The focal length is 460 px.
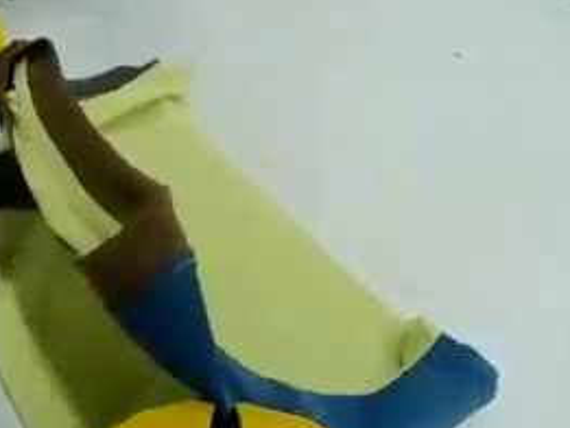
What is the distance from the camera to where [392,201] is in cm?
34.1

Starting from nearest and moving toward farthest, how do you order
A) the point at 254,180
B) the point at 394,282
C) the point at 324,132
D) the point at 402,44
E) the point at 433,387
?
the point at 433,387 < the point at 394,282 < the point at 254,180 < the point at 324,132 < the point at 402,44

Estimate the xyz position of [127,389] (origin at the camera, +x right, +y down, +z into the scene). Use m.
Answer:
(-0.082, 0.097, 0.227)

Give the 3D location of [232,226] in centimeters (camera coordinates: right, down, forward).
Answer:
(-3.5, 0.8, 30.6)

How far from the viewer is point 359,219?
32.7 centimetres

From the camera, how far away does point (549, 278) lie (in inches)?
12.33

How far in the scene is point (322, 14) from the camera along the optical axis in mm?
527

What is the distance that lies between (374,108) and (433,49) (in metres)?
0.166

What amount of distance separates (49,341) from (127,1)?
447 mm

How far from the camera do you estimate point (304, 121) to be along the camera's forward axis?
0.389 meters

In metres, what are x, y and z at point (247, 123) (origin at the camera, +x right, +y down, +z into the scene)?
(-0.030, -0.075, 0.380)

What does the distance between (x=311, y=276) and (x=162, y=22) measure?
354 millimetres

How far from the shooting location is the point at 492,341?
276mm

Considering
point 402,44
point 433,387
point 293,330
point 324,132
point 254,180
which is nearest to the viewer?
point 433,387

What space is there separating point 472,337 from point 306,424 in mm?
217

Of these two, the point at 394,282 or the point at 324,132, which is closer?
the point at 394,282

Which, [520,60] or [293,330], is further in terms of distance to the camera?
[520,60]

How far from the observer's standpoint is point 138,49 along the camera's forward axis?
43.9 cm

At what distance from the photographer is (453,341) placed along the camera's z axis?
0.259 m

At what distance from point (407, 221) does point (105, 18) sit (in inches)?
16.03

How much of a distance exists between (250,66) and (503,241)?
282 mm

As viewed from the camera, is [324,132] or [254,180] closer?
[254,180]

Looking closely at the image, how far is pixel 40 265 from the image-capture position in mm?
267
